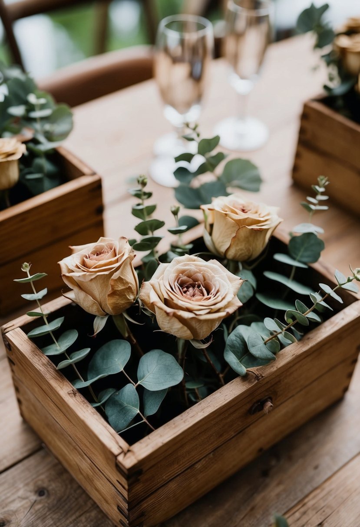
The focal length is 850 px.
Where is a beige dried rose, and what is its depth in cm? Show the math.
Pixel: (191, 296)
Endpoints: (141, 300), (237, 291)
Apparent size = √((237 - 141)² + (300 - 291)²) = 96 px
Physical size ≈ 7.0 cm
Depth = focal length × physical size / apparent size = 850 × 7.0 / 96 = 62.0 cm
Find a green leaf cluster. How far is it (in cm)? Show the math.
Pixel: (146, 227)
Endpoints: (141, 175), (150, 278)
Apparent size = √((150 - 141)² + (278 - 175)²) = 103 px
Physical size ≈ 8.8 cm
Depth = focal length × physical size / apparent size = 850 × 8.8 / 103 = 72.6 cm
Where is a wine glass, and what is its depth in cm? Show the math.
Pixel: (179, 84)
Endpoints: (166, 185), (189, 14)
Apparent size = √((189 - 166)² + (185 - 14)²) = 173 px
Physical size ≈ 20.0 cm
Depth = focal length × physical size / apparent size = 850 × 20.0 / 173 = 98.3 cm
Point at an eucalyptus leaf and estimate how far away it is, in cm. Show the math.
Pixel: (288, 282)
Endpoints: (264, 271), (312, 292)
Apparent size = √((312 - 264)² + (292 - 271)²) = 52 px
Physical size ≈ 4.5 cm
Depth = focal length × physical size / apparent size = 850 × 4.5 / 52 = 73.6 cm
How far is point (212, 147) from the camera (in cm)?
77.1
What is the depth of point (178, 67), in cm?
96.9
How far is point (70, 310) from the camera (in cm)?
70.5
